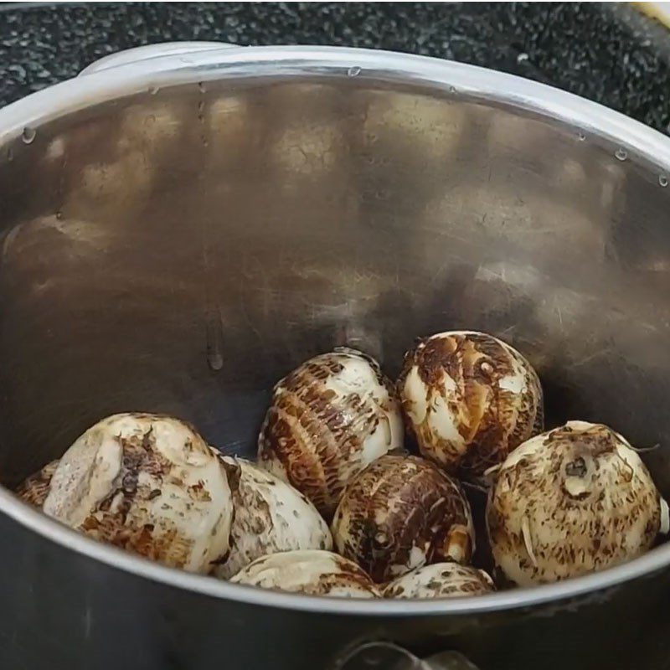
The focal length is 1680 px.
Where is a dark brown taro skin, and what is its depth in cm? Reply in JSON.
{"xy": [572, 505], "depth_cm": 52.2}
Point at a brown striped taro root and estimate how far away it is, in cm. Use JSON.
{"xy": [146, 491], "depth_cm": 49.3}
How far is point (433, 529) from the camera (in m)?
0.555
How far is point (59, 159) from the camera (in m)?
0.567
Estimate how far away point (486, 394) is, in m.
0.585
